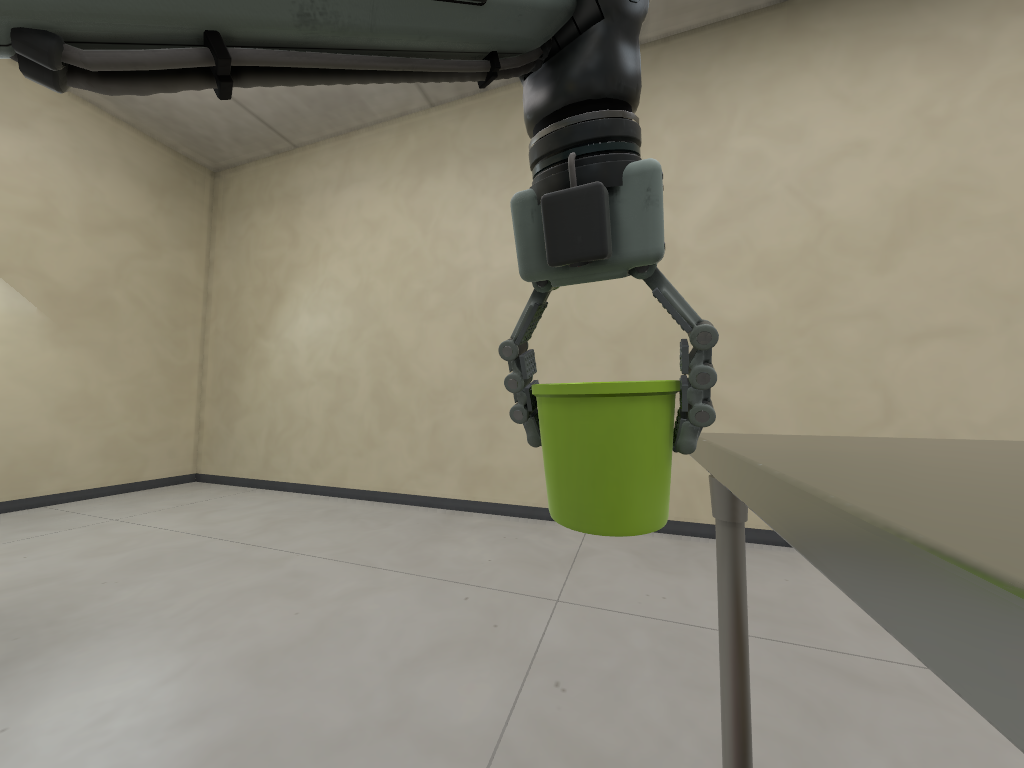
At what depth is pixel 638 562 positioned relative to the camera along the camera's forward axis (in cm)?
217.7

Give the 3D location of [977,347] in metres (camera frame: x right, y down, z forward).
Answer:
(2.816, -0.221, 2.196)

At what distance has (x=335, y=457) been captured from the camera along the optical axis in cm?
373.0

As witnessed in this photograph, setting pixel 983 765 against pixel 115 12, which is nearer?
pixel 115 12

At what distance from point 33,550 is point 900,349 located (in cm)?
564.2

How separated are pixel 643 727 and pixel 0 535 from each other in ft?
13.93

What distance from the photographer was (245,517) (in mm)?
3000

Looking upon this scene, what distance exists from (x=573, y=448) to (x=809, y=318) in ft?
10.03

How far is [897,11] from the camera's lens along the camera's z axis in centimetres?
243.1

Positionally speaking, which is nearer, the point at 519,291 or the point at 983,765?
the point at 983,765

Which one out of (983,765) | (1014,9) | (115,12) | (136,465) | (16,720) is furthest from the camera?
(136,465)

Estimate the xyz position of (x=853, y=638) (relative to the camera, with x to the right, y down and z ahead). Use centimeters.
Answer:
(138.0, 102.8, 146.7)

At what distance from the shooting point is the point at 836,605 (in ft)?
5.62

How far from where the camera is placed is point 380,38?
13.0 cm

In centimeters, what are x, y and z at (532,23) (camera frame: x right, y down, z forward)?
(0.9, -16.3, 16.4)

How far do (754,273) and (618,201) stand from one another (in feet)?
9.93

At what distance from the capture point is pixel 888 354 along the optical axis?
7.650 feet

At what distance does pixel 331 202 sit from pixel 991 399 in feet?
18.24

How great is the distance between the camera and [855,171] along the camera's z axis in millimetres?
2450

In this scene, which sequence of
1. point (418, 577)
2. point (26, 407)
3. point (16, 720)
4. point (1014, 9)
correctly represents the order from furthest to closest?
point (26, 407) → point (1014, 9) → point (418, 577) → point (16, 720)

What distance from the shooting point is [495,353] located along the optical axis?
322.3cm

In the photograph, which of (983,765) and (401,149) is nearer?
(983,765)

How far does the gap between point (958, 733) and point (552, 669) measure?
1160 millimetres
